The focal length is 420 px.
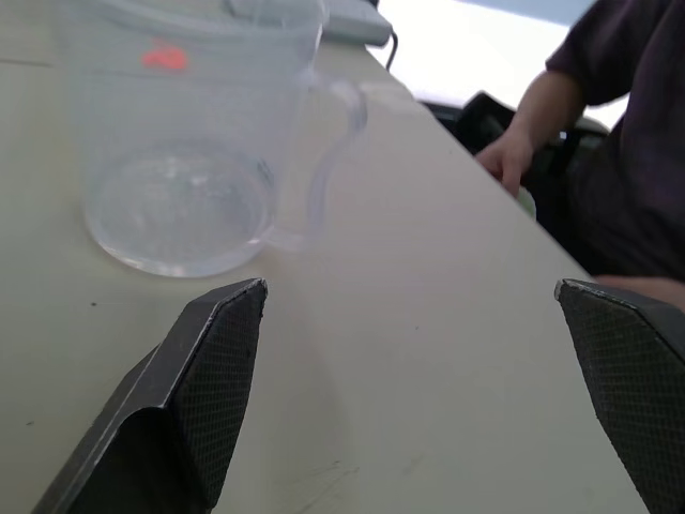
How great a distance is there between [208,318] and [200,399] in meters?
0.014

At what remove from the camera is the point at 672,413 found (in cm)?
6.5

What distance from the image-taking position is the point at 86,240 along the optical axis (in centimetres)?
16.6

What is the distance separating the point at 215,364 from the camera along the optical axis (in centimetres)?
7.0

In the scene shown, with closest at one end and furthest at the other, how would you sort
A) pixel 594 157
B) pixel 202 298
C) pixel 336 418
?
pixel 202 298
pixel 336 418
pixel 594 157

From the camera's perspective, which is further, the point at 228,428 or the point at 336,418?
the point at 336,418

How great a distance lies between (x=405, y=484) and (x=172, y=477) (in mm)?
99

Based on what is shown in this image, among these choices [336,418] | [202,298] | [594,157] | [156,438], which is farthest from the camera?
[594,157]

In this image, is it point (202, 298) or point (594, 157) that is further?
point (594, 157)

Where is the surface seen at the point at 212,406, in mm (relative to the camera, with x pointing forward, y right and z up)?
(68, -20, -24)

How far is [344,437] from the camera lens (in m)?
0.140

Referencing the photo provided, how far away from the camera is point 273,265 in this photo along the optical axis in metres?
0.182

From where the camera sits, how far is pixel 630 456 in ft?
0.239

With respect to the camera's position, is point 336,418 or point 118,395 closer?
point 118,395

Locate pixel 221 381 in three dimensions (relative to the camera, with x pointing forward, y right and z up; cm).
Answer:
(7.2, -2.0, -2.1)

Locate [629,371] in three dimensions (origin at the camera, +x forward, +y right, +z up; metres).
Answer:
(0.074, 0.052, -0.020)

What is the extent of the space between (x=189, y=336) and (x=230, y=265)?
114mm

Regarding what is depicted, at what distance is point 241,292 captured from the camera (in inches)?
3.28

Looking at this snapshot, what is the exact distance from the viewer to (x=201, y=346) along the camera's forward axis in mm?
66

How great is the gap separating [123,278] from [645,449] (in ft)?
0.530

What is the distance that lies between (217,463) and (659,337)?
0.075 metres

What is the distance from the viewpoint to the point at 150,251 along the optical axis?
167 millimetres

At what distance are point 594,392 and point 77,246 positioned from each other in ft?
0.571
